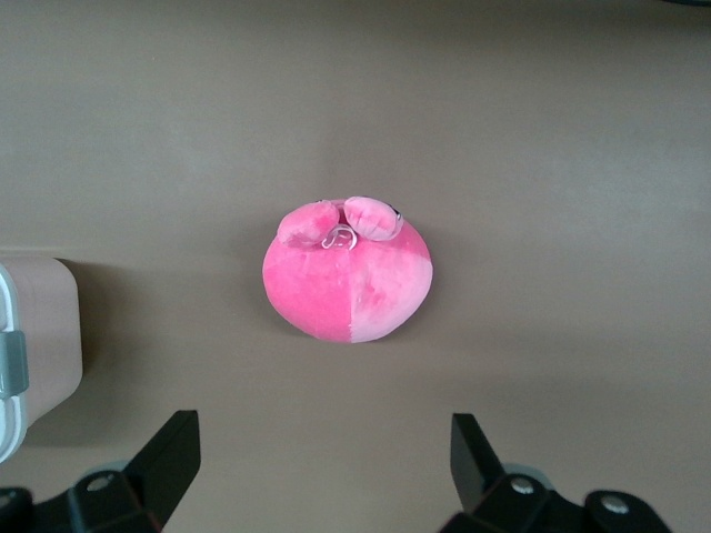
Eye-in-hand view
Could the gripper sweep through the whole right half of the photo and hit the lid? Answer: No.
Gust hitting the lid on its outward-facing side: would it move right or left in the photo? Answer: Right.
